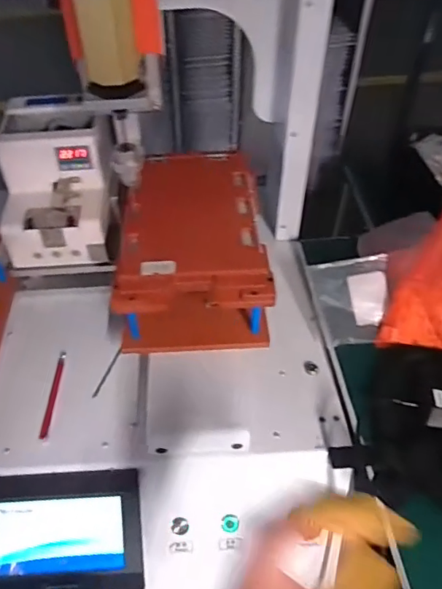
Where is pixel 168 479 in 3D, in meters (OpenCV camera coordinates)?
(-0.063, 0.221, 0.588)

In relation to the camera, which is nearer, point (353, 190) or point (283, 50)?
point (283, 50)

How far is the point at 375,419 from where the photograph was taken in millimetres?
604

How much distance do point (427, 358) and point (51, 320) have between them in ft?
1.64

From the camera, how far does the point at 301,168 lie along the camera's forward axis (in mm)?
747

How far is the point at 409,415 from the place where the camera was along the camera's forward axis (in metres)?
0.58

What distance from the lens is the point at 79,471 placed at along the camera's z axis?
573mm

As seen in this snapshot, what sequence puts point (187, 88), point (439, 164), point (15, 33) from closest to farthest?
point (15, 33)
point (439, 164)
point (187, 88)

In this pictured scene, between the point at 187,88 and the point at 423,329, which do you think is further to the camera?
the point at 187,88

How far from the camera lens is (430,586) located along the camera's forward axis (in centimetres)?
47.7

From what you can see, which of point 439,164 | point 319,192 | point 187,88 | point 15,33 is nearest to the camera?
point 15,33

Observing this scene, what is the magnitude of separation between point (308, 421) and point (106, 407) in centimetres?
25.6

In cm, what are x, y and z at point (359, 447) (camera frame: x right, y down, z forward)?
(15.5, 17.2, 56.2)

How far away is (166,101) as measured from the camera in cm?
138.0

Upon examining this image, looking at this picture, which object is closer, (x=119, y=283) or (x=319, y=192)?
(x=119, y=283)

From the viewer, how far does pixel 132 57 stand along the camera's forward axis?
48.1 cm

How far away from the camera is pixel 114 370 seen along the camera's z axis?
67.2 cm

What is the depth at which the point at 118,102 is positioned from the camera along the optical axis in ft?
1.67

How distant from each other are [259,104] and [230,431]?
1.487 ft

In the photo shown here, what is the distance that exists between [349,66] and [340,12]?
14.0cm

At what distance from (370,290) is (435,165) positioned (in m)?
0.61

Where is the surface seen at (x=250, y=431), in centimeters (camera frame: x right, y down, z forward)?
(3.5, 16.8, 60.8)

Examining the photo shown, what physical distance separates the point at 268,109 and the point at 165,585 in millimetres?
642
